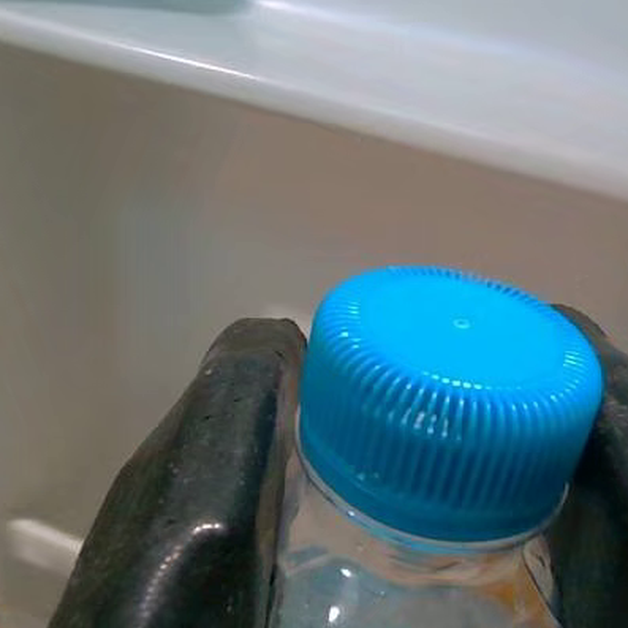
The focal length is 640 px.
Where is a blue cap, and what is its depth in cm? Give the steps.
Pixel: (450, 388)
Edges: (304, 368), (584, 442)
Apparent size = √((584 - 304)² + (442 - 368)²) = 290 px
Actual size ≈ 3.0 cm
Depth = focal length × actual size / apparent size = 640 × 3.0 / 290 = 6.6 cm
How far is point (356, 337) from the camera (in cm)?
6.5
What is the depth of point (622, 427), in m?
0.066
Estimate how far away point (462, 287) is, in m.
0.078
